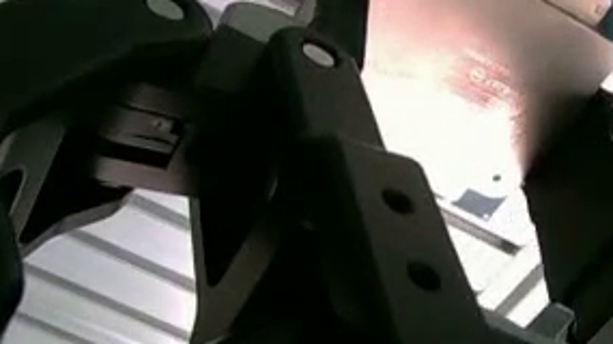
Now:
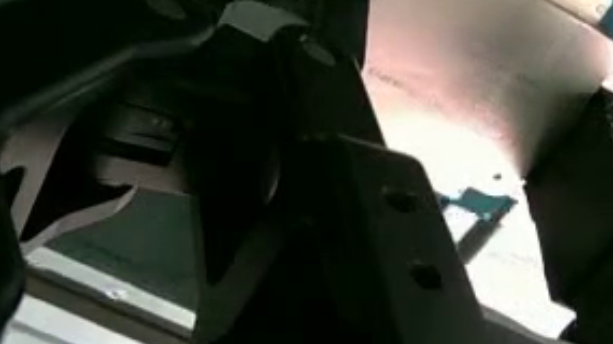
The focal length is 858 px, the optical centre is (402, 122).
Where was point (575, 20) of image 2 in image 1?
moved
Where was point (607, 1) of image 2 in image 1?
moved
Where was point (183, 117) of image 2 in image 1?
on the gripper
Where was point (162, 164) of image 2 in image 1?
on the gripper
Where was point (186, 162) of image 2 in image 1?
on the gripper
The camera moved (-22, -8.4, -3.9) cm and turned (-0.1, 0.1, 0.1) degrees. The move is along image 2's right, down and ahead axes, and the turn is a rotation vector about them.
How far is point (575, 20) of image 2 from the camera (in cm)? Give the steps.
Match in image 1: it moved, so can't triangulate
Depth ~ 13.8 cm
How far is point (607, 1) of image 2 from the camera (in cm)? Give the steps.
Match in image 1: it moved, so can't triangulate
Depth ~ 14.0 cm
